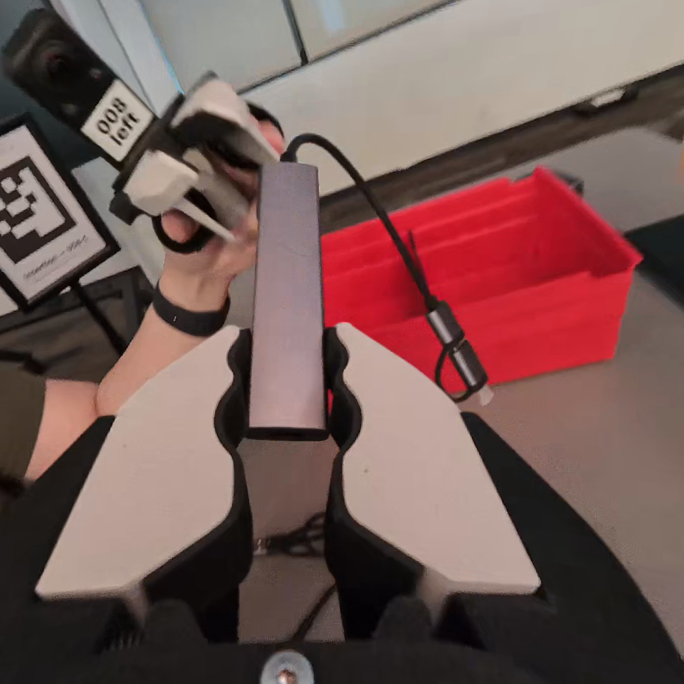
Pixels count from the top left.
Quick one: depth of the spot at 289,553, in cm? Estimated at 35.9 cm.
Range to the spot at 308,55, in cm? I'd say 262.0 cm.
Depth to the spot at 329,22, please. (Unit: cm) Roughly 255.0 cm from the viewpoint.
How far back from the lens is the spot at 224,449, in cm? Its depth is about 8.3 cm.
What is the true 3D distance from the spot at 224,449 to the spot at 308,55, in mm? About 3001 mm.
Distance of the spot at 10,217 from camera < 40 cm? No.
